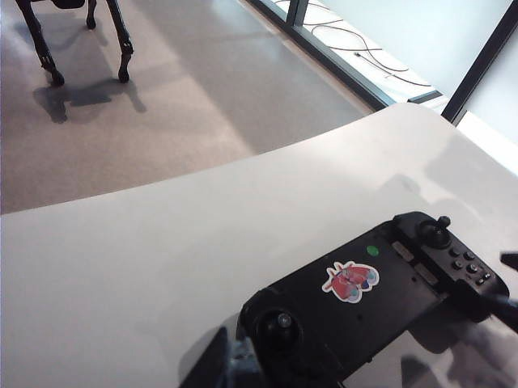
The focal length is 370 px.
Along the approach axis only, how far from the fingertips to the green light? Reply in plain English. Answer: 19.3 cm along the approach axis.
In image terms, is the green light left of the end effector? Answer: no
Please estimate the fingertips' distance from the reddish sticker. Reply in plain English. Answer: 21.9 cm, roughly.
